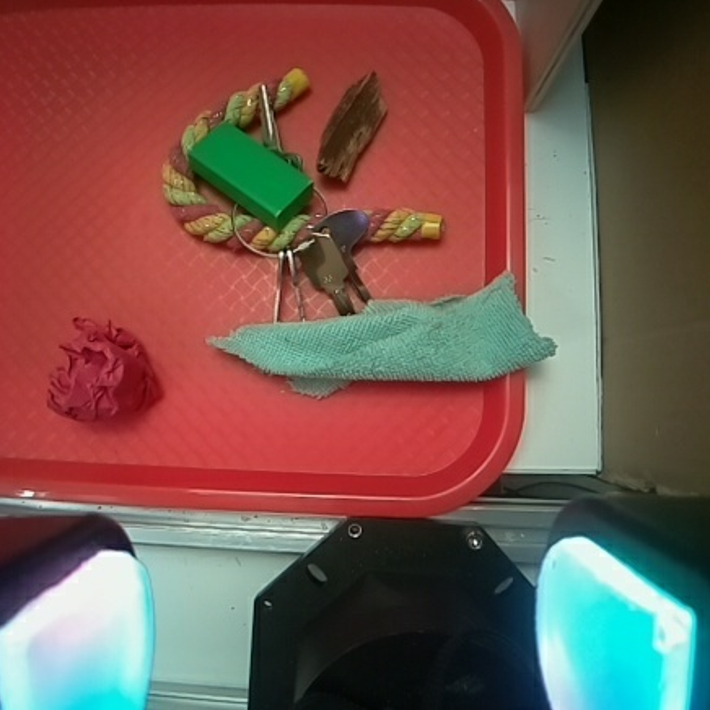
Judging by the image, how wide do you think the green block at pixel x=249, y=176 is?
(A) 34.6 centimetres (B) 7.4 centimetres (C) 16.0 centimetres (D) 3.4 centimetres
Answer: (D)
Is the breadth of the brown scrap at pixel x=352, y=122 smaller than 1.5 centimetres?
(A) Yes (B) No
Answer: (B)
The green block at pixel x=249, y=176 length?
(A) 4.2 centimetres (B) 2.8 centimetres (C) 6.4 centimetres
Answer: (C)
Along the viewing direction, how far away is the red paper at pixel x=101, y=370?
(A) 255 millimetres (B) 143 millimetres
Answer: (A)
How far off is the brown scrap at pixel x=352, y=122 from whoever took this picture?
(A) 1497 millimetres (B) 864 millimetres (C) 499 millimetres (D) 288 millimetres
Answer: (D)
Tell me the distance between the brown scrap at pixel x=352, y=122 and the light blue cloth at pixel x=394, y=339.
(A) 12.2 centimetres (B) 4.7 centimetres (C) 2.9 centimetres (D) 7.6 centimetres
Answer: (A)
